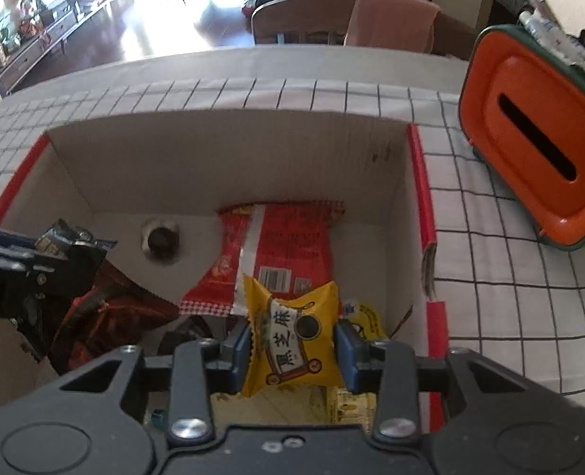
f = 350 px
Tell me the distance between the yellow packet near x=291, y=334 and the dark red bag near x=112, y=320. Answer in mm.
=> 128 mm
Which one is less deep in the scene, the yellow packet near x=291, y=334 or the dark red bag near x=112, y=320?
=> the yellow packet
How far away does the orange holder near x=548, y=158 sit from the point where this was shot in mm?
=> 221 mm
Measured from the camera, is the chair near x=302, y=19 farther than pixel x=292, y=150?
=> yes
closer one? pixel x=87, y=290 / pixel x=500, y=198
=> pixel x=87, y=290
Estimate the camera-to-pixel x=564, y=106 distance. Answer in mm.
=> 188 mm
